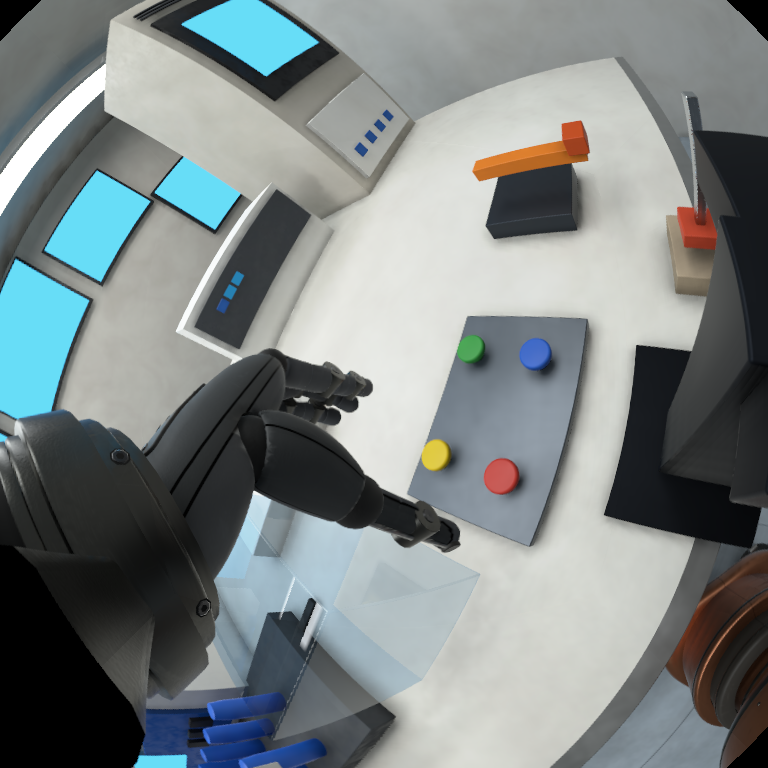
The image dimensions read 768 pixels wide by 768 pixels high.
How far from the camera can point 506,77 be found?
1.27 m

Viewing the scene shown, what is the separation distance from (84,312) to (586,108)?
3500 mm

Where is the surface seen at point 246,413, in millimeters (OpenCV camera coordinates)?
(-39, 8, 81)

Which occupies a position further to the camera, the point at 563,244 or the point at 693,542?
the point at 563,244

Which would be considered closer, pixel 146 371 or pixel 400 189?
pixel 400 189

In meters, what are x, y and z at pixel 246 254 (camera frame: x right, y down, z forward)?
(-0.447, -0.421, 0.880)

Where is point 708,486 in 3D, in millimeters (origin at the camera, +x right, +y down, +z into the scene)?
(340, 107, 183)

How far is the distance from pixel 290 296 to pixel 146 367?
2357 millimetres

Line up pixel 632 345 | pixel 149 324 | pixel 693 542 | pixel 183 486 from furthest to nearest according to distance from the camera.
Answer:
pixel 149 324, pixel 632 345, pixel 693 542, pixel 183 486

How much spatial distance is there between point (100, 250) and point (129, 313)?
2.289ft

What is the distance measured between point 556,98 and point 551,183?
22.42 inches

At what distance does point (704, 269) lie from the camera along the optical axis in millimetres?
218

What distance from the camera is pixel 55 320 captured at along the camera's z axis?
5.210ft

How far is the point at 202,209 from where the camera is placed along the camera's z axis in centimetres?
240.0

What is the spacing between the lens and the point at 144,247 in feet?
7.03

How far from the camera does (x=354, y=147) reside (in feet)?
3.04

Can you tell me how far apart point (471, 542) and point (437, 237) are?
621 millimetres

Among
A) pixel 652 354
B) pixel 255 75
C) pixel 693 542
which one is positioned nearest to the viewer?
pixel 693 542

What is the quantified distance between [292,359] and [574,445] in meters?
0.35

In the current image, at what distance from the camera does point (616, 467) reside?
0.910ft

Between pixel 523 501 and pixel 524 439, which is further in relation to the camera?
pixel 524 439

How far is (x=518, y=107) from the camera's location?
658 millimetres

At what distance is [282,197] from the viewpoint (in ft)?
3.02
